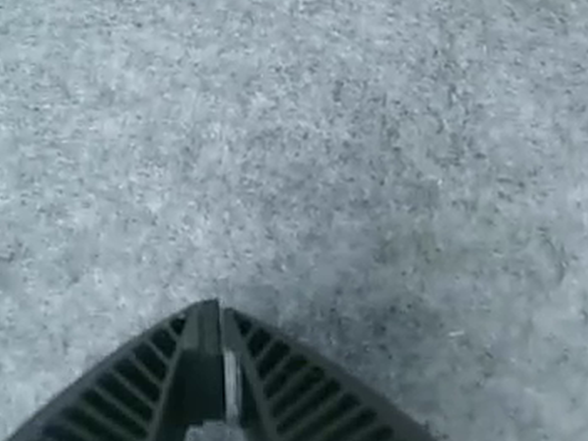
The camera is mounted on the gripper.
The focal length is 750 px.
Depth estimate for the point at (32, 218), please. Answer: 17.4 centimetres
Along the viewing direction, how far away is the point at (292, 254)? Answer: 18.7 centimetres
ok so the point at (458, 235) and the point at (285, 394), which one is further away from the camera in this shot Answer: the point at (458, 235)
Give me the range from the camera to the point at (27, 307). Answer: 16.6 centimetres
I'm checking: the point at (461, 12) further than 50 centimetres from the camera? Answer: nope
